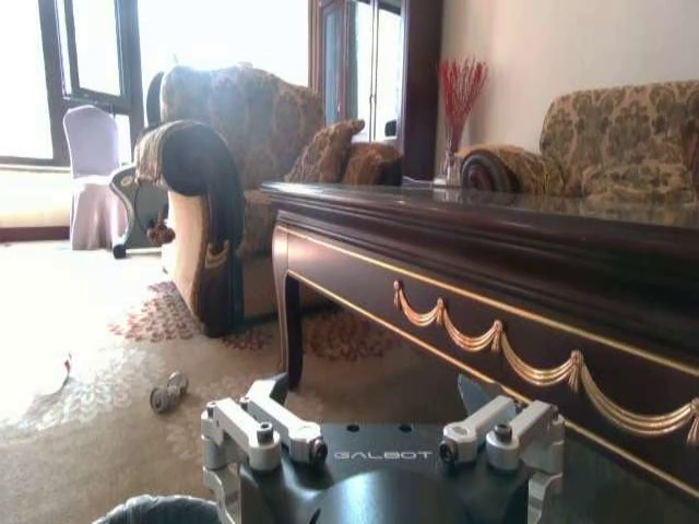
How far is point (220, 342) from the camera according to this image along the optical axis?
146.1cm

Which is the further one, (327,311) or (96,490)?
(327,311)

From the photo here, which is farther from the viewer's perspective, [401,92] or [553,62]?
[401,92]

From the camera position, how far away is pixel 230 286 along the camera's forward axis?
1.502m

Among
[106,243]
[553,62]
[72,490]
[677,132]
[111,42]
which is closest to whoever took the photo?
[72,490]

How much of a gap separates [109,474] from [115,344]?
70.7 centimetres

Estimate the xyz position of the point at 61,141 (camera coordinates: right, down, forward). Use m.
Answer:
(-2.581, -0.861, 3.132)

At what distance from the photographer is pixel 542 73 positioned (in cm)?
238.4

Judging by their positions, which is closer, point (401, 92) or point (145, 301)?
point (145, 301)

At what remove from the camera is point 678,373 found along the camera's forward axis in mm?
365

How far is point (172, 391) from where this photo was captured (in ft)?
3.452

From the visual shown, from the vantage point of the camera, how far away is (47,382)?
110.9cm

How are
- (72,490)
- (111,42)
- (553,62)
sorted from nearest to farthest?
(72,490) → (553,62) → (111,42)

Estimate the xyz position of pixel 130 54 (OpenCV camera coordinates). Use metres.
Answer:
(-2.095, -1.530, 3.324)

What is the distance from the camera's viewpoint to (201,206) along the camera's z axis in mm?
1425

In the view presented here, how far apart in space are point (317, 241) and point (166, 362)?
0.736 m

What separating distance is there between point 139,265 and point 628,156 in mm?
2967

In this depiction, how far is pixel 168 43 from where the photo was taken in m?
3.481

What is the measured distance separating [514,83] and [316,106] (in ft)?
4.736

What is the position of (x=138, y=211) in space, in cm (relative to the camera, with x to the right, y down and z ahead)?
(-166.1, -34.6, 273.6)

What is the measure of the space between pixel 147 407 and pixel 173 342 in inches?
16.47

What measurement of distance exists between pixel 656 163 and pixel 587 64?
0.723 metres

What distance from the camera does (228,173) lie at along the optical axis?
1.449 metres
